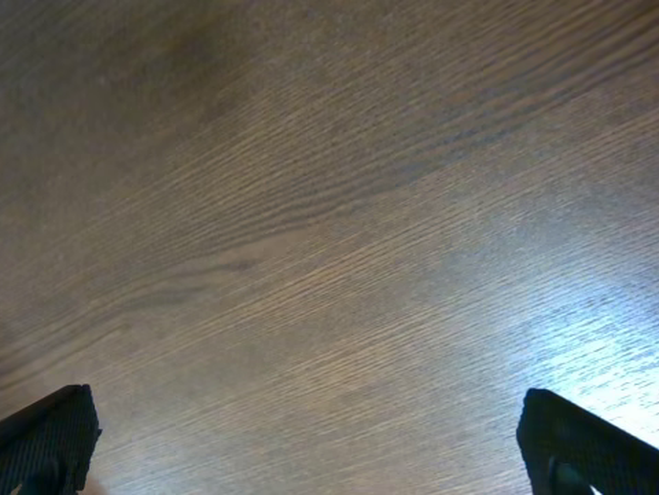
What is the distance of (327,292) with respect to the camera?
0.269m

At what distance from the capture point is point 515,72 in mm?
236

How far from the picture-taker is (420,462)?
11.07 inches

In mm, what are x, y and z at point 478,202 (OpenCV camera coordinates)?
(81, -25, 250)

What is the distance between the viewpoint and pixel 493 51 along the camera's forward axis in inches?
9.25

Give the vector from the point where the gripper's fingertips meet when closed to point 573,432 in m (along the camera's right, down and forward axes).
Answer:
(0.048, -0.003, -0.016)

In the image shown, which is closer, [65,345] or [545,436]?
[545,436]

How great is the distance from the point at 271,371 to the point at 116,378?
0.111 m

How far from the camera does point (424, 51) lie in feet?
0.783

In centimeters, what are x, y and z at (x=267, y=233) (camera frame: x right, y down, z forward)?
(-3.8, -0.9, 26.6)

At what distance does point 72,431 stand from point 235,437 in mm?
229

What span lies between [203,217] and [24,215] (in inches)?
4.99

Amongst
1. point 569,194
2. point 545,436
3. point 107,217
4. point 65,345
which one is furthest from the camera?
point 65,345

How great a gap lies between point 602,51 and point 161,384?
12.61 inches

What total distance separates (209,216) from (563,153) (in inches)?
7.90

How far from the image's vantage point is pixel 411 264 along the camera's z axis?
26.0cm

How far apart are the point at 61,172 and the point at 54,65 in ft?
0.214

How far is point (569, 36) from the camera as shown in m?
0.230

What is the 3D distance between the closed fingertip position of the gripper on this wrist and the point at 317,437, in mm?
211

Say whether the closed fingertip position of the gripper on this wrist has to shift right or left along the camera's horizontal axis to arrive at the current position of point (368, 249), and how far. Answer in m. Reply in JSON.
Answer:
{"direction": "right", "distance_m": 0.028}

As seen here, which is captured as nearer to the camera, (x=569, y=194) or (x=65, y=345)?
(x=569, y=194)

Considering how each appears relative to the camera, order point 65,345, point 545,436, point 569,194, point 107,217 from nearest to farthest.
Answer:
point 545,436 < point 569,194 < point 107,217 < point 65,345

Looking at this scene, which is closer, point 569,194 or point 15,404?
point 569,194

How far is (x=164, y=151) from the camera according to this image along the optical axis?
10.41 inches

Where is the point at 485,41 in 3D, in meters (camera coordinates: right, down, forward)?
(0.081, -0.107, 0.235)

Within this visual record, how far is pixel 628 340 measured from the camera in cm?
25.4

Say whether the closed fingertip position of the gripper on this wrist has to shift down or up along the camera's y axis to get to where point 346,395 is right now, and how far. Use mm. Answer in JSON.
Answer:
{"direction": "down", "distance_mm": 57}
